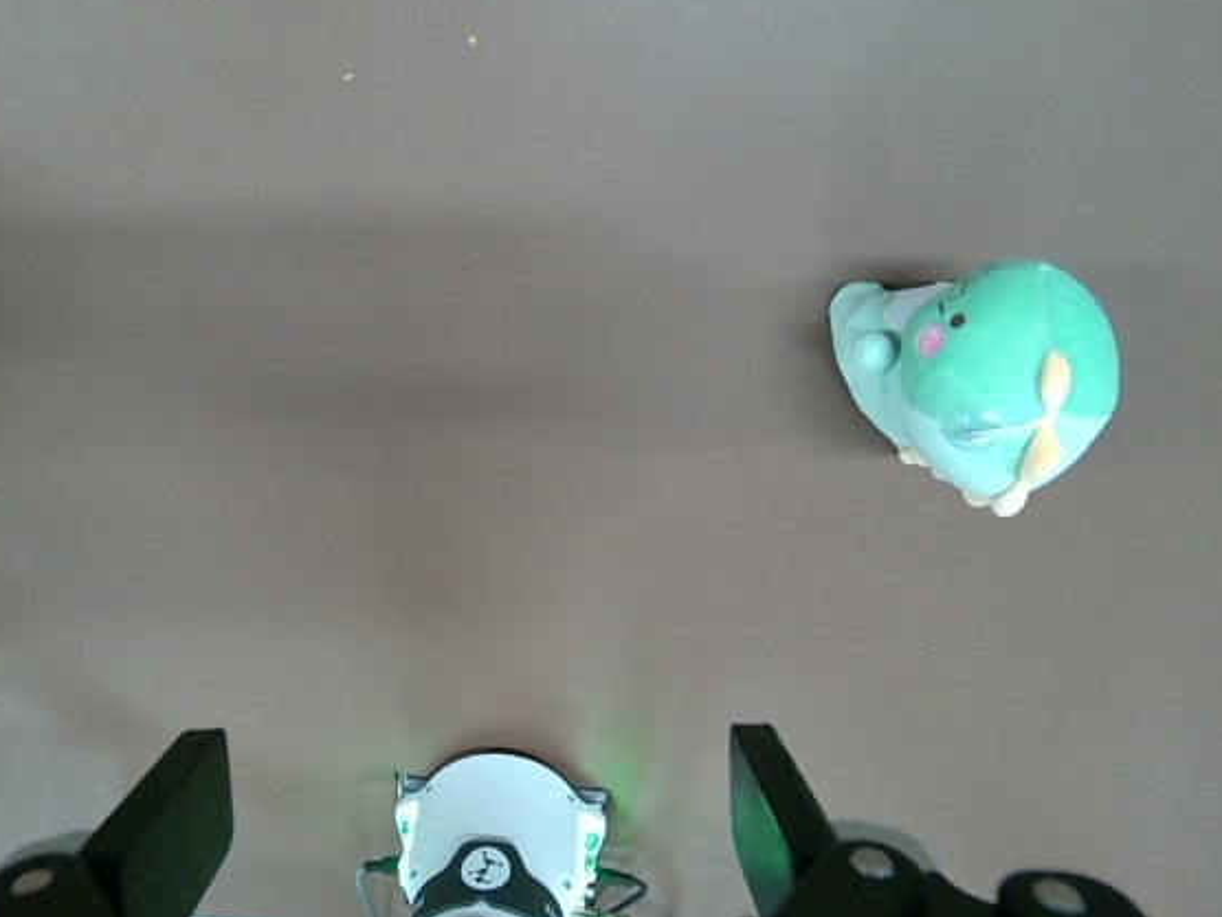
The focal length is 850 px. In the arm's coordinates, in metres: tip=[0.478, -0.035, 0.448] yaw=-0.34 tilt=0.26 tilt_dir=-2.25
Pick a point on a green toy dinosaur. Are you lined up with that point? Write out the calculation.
Green toy dinosaur: at (976, 379)
Where the gripper would land: (572, 284)
Gap right in the image ≈ 0.207 m
Gap up in the image ≈ -0.015 m
Image right, in the arm's axes = (cos(yaw), sin(yaw)) = (cos(-0.34), sin(-0.34)) = (0.943, -0.333)
Image up, in the arm's axes = (-sin(yaw), cos(yaw)) = (0.333, 0.943)
Move = gap right × image right + gap up × image up = 0.207 × (0.943, -0.333) + (-0.015) × (0.333, 0.943) = (0.190, -0.083) m
Goal = tip + move = (0.478, -0.035) + (0.190, -0.083) = (0.668, -0.118) m
Length of the move = √(0.190² + (-0.083)²) = 0.207 m
Lined up (within 0.02 m)? 0.207 ≥ 0.02, so no
